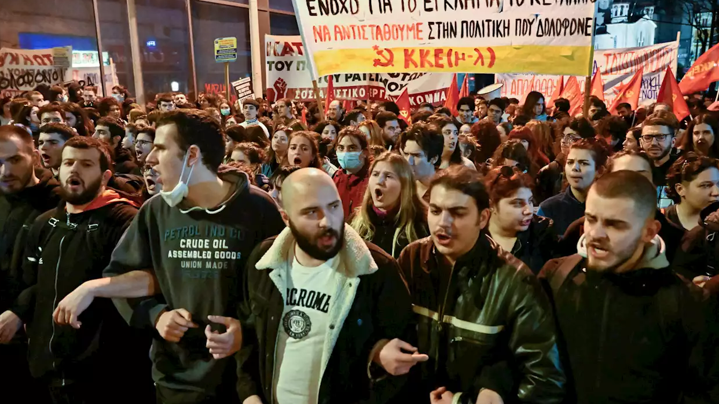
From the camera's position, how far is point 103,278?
8.87 feet

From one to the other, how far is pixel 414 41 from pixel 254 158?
2.41 metres

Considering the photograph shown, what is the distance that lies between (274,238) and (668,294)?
152 cm

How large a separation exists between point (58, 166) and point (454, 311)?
3.69 m

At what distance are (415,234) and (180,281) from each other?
1.30 metres

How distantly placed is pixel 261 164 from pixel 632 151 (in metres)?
3.51

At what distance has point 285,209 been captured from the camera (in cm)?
226

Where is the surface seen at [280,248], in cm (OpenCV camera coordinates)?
(-31, 19, 233)

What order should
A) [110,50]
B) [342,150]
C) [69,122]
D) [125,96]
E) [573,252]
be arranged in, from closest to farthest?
[573,252]
[342,150]
[69,122]
[125,96]
[110,50]

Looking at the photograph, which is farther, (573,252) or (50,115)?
(50,115)

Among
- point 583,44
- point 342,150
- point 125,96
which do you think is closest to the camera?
point 342,150

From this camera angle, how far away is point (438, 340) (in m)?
2.25

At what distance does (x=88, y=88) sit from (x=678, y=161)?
37.9ft

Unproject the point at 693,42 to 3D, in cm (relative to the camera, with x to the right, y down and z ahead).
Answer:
(2655, -1267, 4633)

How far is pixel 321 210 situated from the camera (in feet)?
7.08

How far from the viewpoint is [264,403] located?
2.44 metres

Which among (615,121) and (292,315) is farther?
(615,121)

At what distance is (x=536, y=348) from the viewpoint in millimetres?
2113

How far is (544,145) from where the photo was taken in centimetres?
651

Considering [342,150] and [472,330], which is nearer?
[472,330]

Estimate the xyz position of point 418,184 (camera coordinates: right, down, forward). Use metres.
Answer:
(0.42, -0.13, 4.18)

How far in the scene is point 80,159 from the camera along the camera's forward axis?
3180 mm

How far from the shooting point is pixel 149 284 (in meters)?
2.72
